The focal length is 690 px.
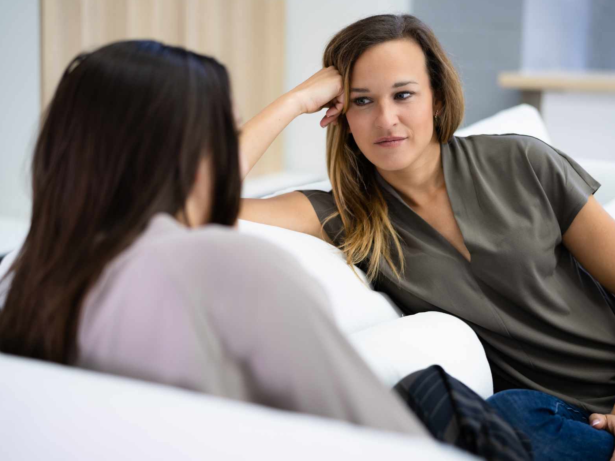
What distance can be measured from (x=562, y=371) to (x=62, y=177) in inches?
38.1

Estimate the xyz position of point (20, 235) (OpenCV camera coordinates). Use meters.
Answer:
(-0.94, 0.02, 2.29)

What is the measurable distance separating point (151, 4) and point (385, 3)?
3.76 ft

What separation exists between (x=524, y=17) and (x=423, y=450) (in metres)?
2.90

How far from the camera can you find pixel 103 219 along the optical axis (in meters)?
0.66

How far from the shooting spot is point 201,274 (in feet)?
1.92

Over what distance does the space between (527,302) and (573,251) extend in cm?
15

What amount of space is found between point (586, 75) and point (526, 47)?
31cm

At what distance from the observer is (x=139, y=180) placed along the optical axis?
0.66m

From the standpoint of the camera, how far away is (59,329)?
0.65 m

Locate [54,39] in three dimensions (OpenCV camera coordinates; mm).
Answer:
(-843, -639, 2321)

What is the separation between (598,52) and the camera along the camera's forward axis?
12.0 feet

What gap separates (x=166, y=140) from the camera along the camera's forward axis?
659 millimetres

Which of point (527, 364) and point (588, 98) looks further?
point (588, 98)

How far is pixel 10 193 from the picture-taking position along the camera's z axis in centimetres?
247

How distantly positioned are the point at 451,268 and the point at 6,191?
181cm

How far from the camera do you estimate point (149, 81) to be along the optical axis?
26.4 inches

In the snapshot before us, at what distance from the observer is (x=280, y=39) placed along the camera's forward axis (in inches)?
135

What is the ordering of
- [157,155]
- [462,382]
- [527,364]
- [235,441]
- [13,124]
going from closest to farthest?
[235,441] → [157,155] → [462,382] → [527,364] → [13,124]

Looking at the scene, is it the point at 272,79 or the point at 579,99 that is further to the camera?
the point at 272,79

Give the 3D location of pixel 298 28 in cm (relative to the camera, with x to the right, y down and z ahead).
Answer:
(-4, -102, 346)

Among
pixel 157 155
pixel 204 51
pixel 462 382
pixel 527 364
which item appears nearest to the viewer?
pixel 157 155

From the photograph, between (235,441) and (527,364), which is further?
(527,364)
